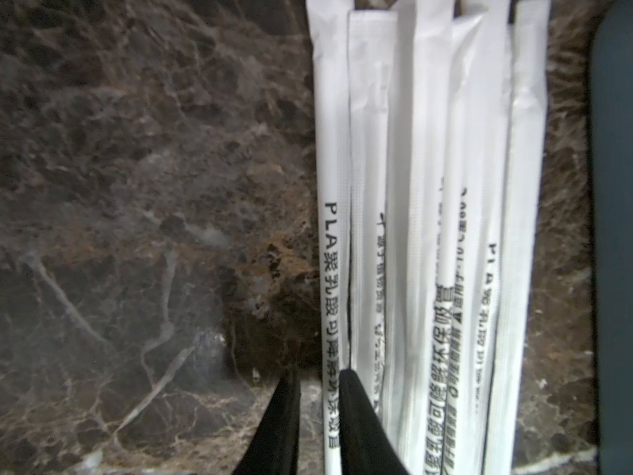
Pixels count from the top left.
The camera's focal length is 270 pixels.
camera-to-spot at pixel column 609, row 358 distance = 0.106 m
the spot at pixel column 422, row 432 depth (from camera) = 0.108 m
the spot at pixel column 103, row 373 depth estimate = 0.098 m
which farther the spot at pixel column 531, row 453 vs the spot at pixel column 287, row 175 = the spot at pixel column 531, row 453
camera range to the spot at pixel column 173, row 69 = 0.080 m
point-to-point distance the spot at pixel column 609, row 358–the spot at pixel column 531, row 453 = 0.052 m
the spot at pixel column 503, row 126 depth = 0.087 m
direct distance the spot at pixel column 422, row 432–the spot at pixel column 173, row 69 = 0.151 m
